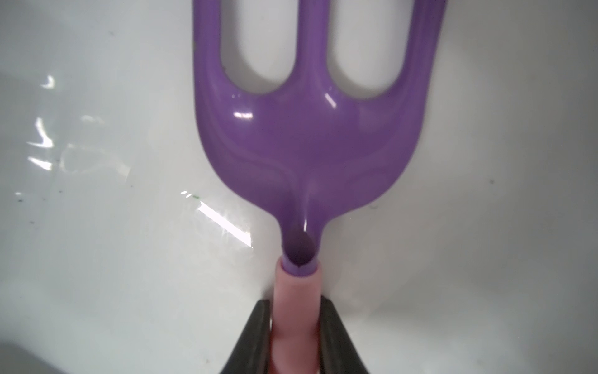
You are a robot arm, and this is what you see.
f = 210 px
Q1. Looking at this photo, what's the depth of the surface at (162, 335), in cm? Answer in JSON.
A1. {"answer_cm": 10.4}

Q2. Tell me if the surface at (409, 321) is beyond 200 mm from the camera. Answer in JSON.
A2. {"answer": false}

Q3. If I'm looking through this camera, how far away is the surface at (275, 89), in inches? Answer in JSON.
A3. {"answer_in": 2.5}

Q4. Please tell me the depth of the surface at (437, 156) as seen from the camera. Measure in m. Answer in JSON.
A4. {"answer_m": 0.068}

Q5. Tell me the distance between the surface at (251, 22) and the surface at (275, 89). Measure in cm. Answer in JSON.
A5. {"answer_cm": 1.9}

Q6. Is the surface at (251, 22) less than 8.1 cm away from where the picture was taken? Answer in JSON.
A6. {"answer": true}

